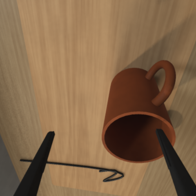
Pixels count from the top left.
closer to viewer the spot at (95, 137) vs the mug at (138, 128) = the mug at (138, 128)
the spot at (192, 111) camera range = 26 centimeters
distance from camera to the spot at (40, 30) = 23 centimeters
camera-to-spot at (38, 57) distance = 25 centimeters
range to the spot at (3, 43) = 25 centimeters
true distance the spot at (141, 6) to the mug at (138, 128) = 16 centimeters
the spot at (141, 6) camera depth = 19 centimeters
